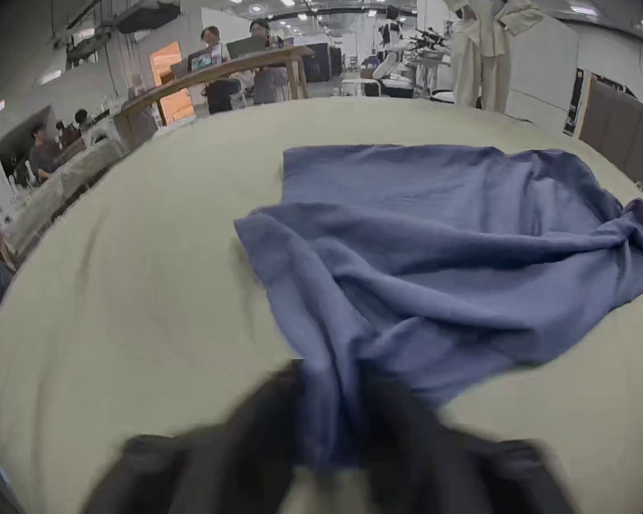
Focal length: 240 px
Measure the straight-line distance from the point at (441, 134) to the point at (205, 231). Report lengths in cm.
~46.1 centimeters
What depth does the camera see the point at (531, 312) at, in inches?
~4.4 inches
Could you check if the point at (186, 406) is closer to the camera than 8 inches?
yep
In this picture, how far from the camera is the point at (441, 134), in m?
~0.400 meters
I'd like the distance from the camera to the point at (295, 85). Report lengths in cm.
~132.4 centimeters
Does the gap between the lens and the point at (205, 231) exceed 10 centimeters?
yep
